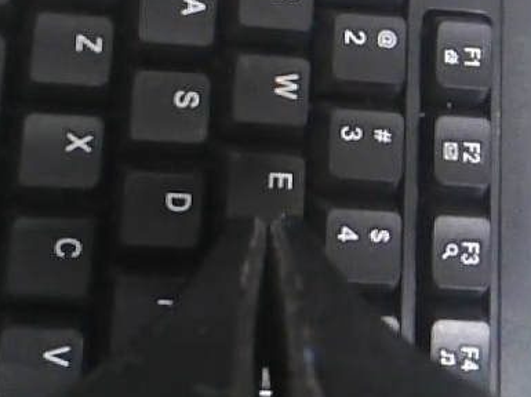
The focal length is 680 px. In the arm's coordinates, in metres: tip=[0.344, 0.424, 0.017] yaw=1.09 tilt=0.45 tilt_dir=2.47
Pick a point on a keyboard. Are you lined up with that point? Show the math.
Keyboard: at (126, 29)
Spot straight below the gripper: (263, 296)
Offset right in the image ≈ -0.027 m
Offset up in the image ≈ 0.049 m
Image right, in the arm's axes = (cos(yaw), sin(yaw)) = (cos(1.09), sin(1.09)) = (0.462, 0.887)
Image up, in the arm's axes = (-sin(yaw), cos(yaw)) = (-0.887, 0.462)
Move = offset right × image right + offset up × image up = -0.027 × (0.462, 0.887) + 0.049 × (-0.887, 0.462) = (-0.056, -0.001) m
Target = tip + move = (0.344, 0.424) + (-0.056, -0.001) = (0.288, 0.423) m
Length of the move = √((-0.056)² + (-0.001)²) = 0.056 m
Lined up (within 0.02 m)? 0.056 ≥ 0.02, so no
